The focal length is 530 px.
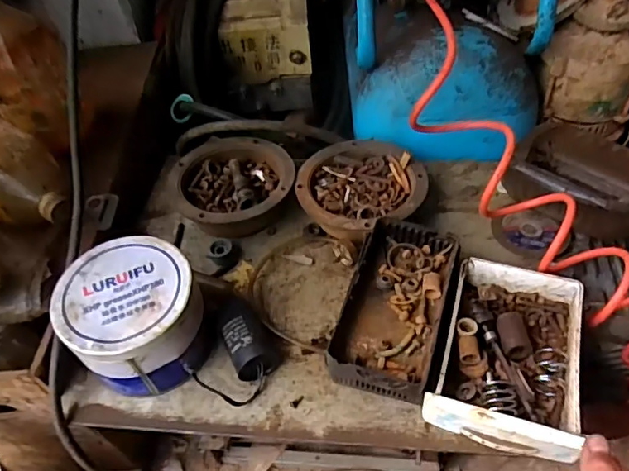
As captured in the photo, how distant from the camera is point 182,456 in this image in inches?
27.01

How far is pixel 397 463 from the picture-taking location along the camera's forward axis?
25.47 inches

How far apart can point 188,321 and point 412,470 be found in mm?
352

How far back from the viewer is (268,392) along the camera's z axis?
50.3 cm

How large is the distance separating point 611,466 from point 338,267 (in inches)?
12.67

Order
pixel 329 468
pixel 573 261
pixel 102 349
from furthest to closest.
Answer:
pixel 329 468 > pixel 573 261 > pixel 102 349

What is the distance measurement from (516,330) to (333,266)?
0.20m

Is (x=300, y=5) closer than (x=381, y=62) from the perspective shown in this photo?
No

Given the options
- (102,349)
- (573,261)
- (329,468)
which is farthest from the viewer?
(329,468)

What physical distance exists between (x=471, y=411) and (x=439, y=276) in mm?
134

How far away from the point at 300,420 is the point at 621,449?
44.2 cm

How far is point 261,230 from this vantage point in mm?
638

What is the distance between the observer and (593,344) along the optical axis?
1.954ft

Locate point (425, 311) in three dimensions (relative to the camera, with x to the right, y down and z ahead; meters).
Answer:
(0.106, 0.073, 0.502)

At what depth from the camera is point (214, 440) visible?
1.869ft

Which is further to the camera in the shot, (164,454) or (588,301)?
(164,454)

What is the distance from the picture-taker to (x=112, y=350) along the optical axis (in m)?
0.44

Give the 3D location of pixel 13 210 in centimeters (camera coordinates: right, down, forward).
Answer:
(-30.6, -2.6, 54.2)

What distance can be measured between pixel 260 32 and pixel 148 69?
0.20 meters

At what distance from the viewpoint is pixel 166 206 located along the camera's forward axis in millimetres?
664

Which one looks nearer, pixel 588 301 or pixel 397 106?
pixel 588 301

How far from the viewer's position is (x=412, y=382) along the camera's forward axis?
0.45 metres

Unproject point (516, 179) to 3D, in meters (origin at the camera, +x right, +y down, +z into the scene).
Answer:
(0.241, -0.067, 0.625)
